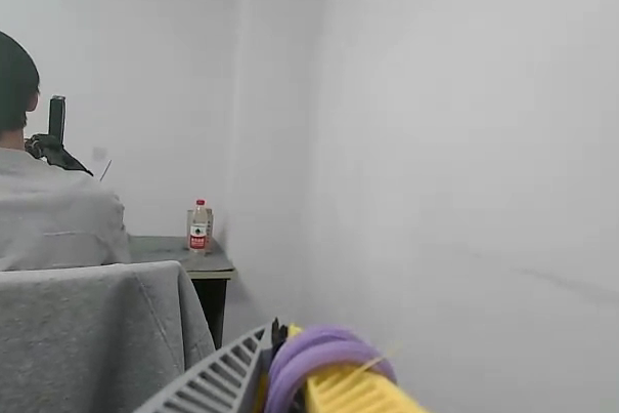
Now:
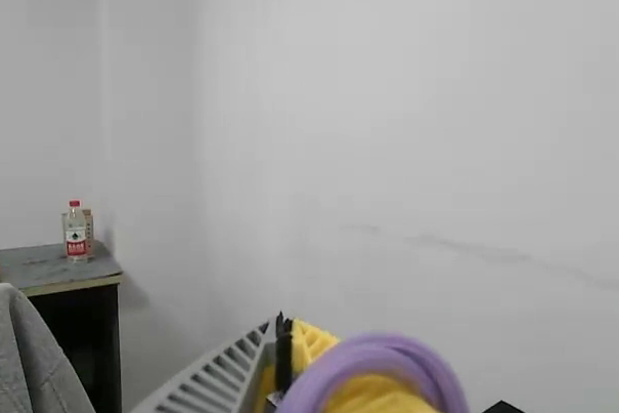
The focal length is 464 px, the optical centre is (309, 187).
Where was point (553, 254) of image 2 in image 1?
out of view
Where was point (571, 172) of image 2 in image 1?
out of view
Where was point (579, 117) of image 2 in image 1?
out of view
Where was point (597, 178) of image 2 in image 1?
out of view
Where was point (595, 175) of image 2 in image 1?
out of view
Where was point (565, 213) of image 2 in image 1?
out of view
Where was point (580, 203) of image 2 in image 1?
out of view
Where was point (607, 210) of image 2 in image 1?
out of view
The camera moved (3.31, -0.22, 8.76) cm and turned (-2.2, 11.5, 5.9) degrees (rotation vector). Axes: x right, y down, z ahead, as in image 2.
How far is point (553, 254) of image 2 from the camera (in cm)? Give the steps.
In image 1: out of view, so can't triangulate
Depth by eye ≈ 60.6 cm
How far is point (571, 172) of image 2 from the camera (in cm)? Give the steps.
In image 1: out of view, so can't triangulate
Depth by eye ≈ 57.8 cm
